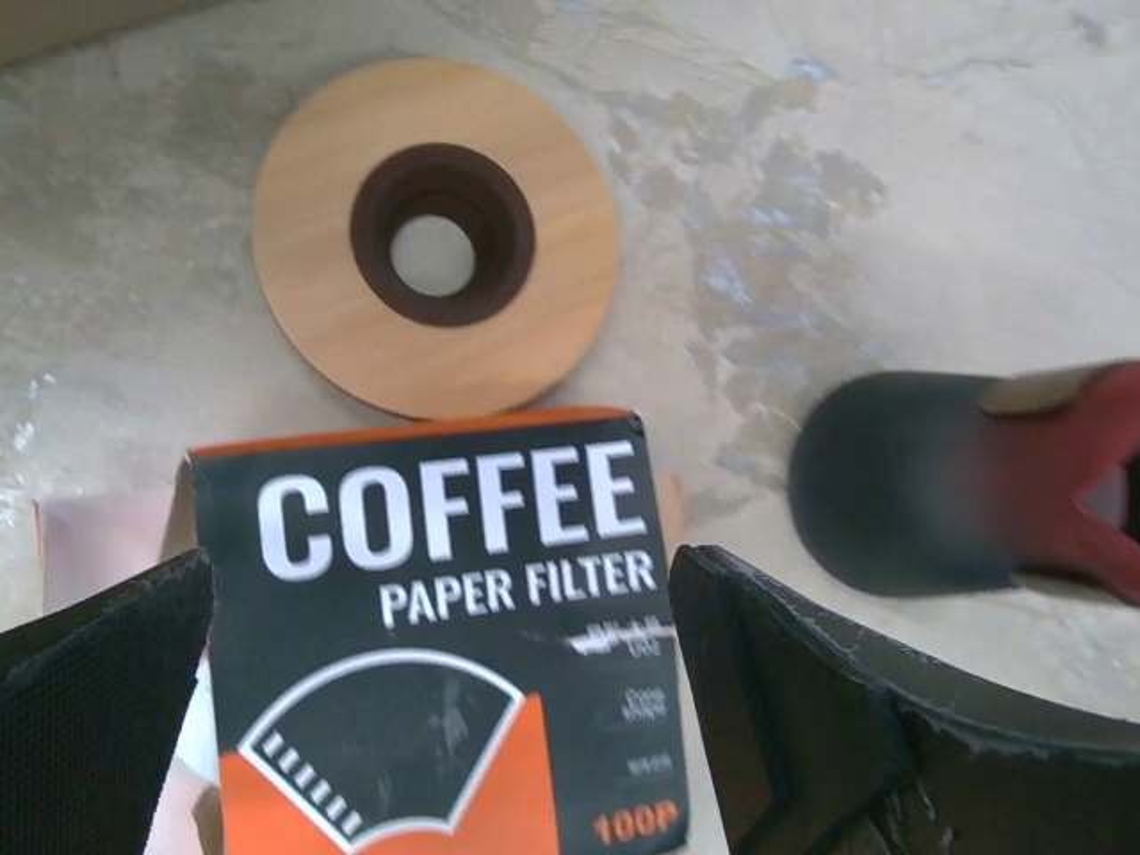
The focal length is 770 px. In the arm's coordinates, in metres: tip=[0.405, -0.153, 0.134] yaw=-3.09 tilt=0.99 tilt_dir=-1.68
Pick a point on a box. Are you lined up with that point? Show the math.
Box: pixel (453, 626)
Spot straight below the gripper: (410, 551)
Offset right in the image ≈ 0.012 m
Offset up in the image ≈ -0.021 m
Image right, in the arm's axes = (cos(yaw), sin(yaw)) = (cos(-3.09), sin(-3.09)) = (-0.999, -0.052)
Image up, in the arm's axes = (-sin(yaw), cos(yaw)) = (0.052, -0.999)
Move = offset right × image right + offset up × image up = 0.012 × (-0.999, -0.052) + (-0.021) × (0.052, -0.999) = (-0.013, 0.020) m
New position = tip + move = (0.405, -0.153) + (-0.013, 0.020) = (0.392, -0.133) m
Length of the move = √((-0.013)² + 0.020²) = 0.024 m
Lined up (within 0.02 m)? 0.024 ≥ 0.02, so no
